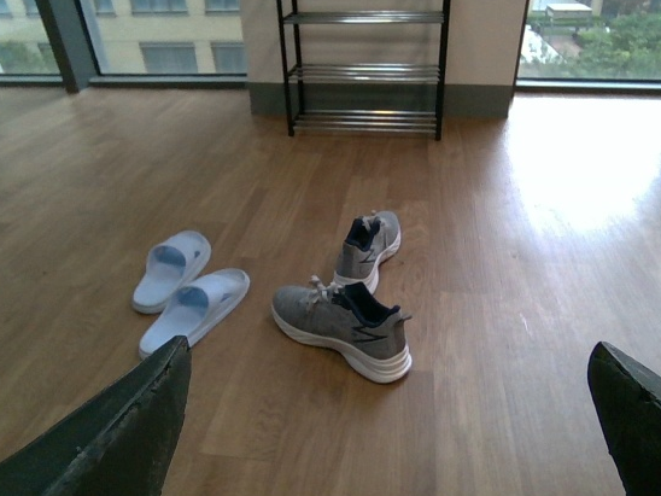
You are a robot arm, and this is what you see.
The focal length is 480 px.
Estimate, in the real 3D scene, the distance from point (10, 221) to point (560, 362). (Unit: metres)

Somewhere around 1.256 metres.

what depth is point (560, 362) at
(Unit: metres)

0.746 metres, roughly.

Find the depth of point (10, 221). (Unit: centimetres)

119.7 centimetres from the camera.

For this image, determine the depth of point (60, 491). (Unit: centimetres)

About 6.3 centimetres from the camera.

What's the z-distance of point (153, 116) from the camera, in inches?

Estimated at 74.0 inches.

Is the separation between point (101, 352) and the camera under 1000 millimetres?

Yes

